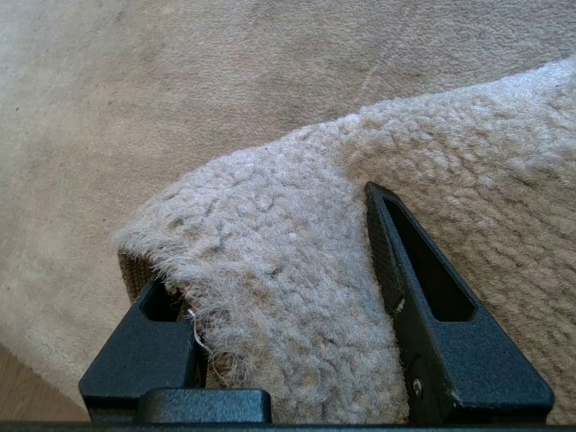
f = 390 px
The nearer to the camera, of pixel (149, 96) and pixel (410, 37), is pixel (410, 37).
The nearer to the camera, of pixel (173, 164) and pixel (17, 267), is pixel (173, 164).
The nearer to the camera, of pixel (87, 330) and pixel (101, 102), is pixel (87, 330).
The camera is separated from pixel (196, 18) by 58.0 cm.
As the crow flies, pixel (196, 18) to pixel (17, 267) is 48.8 cm.
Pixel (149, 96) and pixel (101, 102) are 11.7 cm apart.
